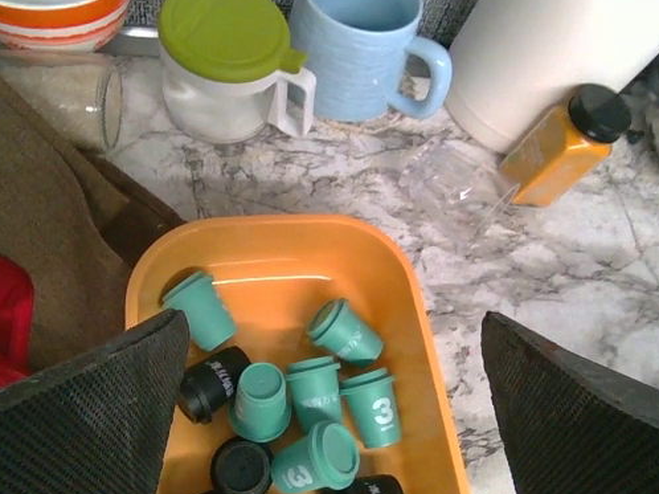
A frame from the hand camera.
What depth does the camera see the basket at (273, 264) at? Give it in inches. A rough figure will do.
14 in

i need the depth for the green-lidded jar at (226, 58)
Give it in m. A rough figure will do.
0.33 m

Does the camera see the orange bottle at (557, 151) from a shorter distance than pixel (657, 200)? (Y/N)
Y

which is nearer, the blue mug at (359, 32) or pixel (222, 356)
Pixel (222, 356)

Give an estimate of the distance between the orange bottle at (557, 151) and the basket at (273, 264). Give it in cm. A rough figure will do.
22 cm

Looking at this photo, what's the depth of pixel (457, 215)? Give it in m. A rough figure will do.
0.41 m

